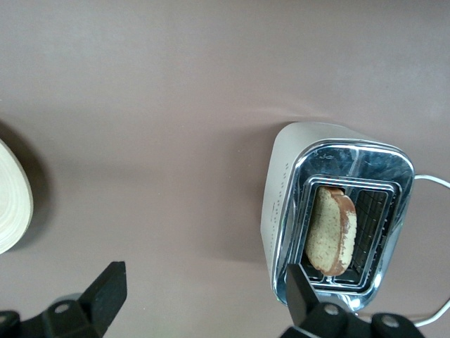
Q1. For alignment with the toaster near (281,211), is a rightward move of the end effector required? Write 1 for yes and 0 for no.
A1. 1

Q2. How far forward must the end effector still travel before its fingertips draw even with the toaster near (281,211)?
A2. 7.2 inches

